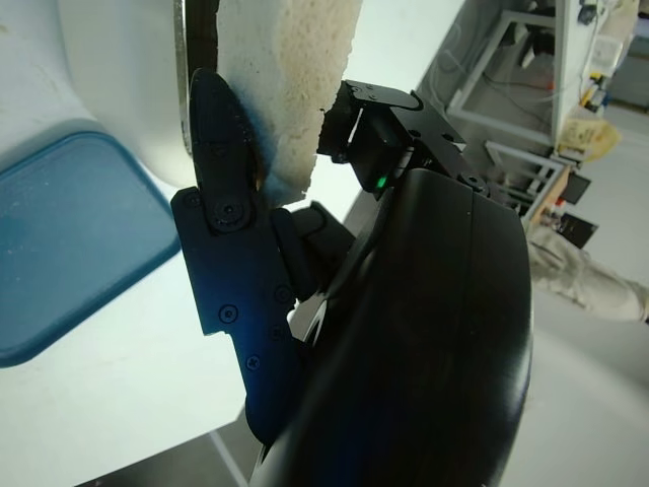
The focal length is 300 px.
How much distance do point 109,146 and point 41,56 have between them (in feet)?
0.26

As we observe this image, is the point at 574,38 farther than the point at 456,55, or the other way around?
the point at 456,55

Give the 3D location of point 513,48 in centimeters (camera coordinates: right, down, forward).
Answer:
(160.4, -152.2, 240.6)

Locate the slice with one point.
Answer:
[282,71]

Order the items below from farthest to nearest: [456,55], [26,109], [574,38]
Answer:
[456,55] > [574,38] > [26,109]

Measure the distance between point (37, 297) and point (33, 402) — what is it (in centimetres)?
16.2

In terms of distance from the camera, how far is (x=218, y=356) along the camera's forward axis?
568mm

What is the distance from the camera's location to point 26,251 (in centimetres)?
28.2

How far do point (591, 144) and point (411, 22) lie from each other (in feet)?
5.70

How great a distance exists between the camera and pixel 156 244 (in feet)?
1.20

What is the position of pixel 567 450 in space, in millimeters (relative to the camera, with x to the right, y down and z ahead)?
(2262, 1895, 2622)

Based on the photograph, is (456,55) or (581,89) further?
(456,55)

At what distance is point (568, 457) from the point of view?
8.505ft

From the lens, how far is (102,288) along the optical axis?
1.148 ft

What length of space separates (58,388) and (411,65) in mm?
695

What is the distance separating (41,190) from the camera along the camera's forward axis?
0.27 metres

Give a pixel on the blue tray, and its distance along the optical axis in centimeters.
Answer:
(71,244), 30.6 centimeters

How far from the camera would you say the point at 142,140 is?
16.4cm

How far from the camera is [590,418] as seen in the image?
8.790 feet
